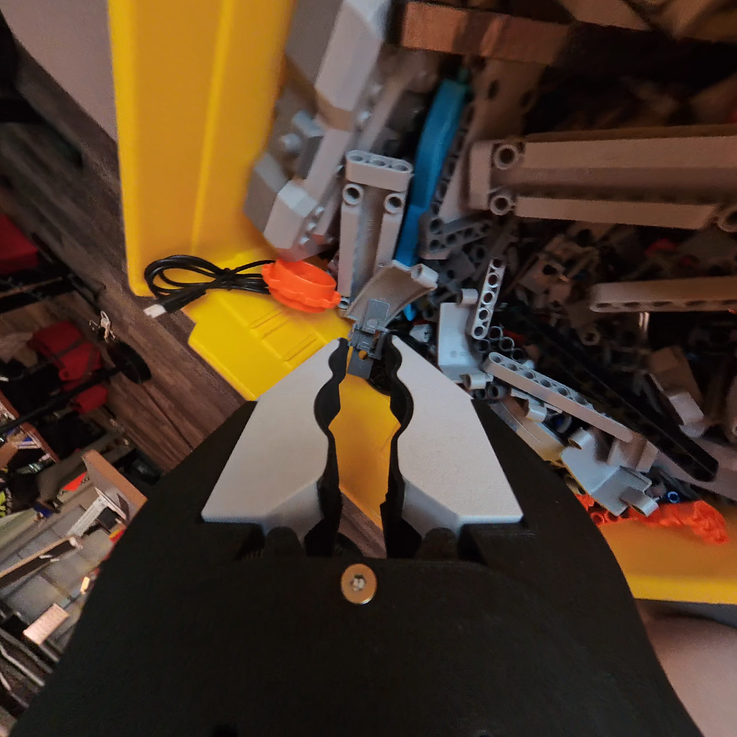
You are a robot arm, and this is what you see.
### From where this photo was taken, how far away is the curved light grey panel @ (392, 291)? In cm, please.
14.9 cm

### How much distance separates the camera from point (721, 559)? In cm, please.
13.9 cm

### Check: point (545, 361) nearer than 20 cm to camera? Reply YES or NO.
YES

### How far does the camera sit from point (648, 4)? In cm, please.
8.1 cm

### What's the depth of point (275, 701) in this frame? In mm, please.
39 mm

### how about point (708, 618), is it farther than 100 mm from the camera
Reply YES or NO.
YES

